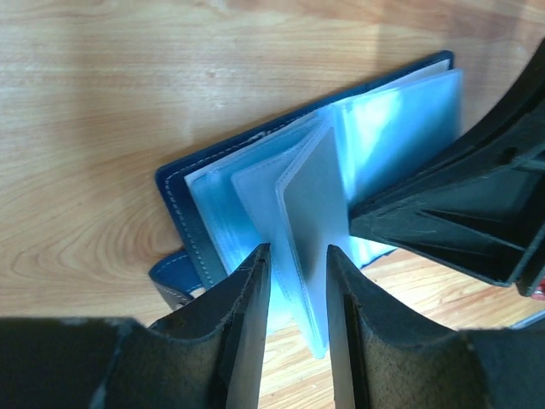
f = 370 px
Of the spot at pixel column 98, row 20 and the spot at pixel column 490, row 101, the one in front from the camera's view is the spot at pixel column 98, row 20.
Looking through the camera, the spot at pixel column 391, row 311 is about 8 centimeters away.
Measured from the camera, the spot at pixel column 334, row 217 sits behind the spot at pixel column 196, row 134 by 2 centimeters.
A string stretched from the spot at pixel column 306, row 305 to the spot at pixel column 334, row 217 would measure 4 centimeters.
